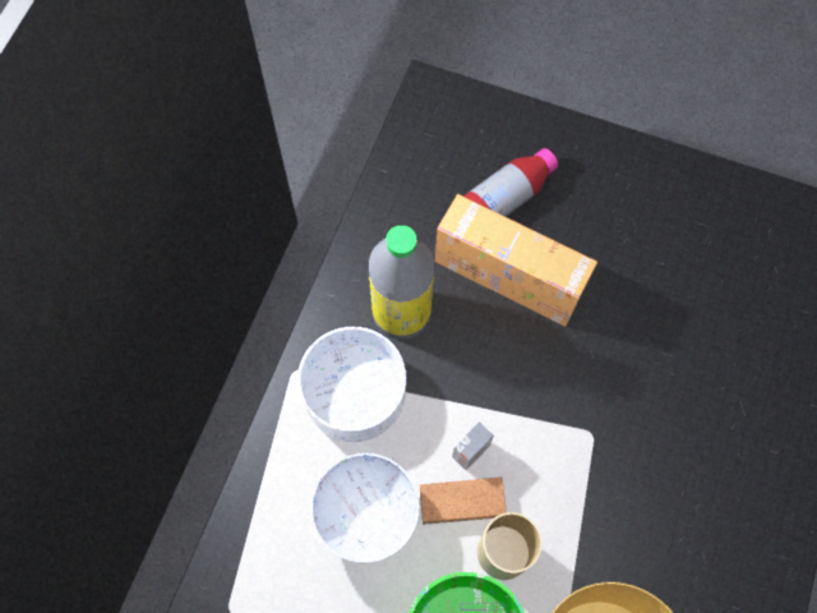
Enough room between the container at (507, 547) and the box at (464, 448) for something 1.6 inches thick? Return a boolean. true
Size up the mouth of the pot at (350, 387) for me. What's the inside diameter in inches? 4.5
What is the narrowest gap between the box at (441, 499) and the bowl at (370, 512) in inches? 0.6
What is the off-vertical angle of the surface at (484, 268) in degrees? 0
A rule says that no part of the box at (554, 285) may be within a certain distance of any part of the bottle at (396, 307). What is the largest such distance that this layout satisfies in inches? 1.7
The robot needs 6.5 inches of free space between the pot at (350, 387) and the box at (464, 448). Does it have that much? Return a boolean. false
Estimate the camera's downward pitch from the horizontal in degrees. 69
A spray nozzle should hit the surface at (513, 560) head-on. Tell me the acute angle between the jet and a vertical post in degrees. 0
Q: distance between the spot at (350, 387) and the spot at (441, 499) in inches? 6.6
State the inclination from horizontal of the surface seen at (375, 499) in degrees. 0
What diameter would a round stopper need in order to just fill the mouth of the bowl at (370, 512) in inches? 4.4
